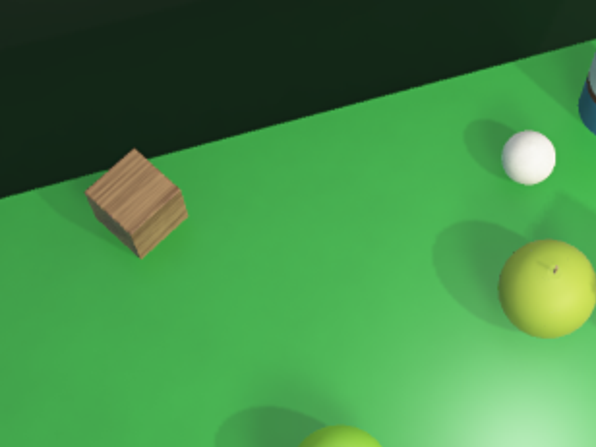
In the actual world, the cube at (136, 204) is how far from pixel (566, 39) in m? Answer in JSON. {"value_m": 0.99}
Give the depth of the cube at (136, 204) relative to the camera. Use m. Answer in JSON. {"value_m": 0.94}
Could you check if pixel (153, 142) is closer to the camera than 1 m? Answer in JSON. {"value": false}
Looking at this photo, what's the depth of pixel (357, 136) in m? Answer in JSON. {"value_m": 1.01}
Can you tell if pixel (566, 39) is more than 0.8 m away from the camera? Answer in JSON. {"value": true}
